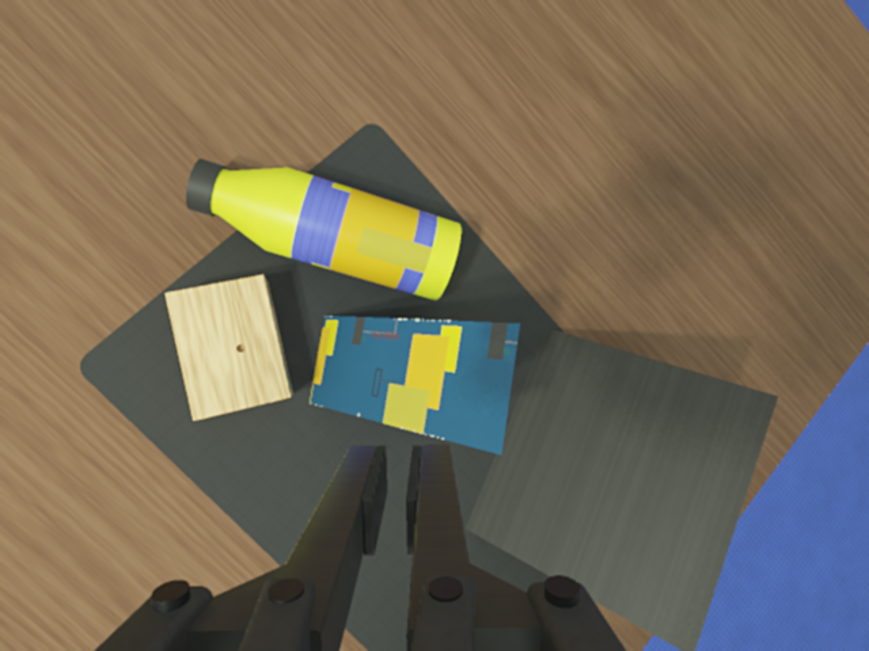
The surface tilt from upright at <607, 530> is 48°.
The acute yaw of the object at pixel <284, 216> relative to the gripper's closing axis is 16°.
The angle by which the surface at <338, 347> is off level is 58°.
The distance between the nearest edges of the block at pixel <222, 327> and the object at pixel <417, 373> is 1.1 centimetres.
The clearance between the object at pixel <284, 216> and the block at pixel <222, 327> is 1.6 centimetres.
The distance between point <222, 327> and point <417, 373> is 11.5 centimetres.
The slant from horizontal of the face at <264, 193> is 22°.
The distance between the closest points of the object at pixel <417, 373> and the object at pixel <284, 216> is 2.0 centimetres.
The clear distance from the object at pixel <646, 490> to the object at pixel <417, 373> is 5.0 centimetres.
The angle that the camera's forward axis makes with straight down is 13°.
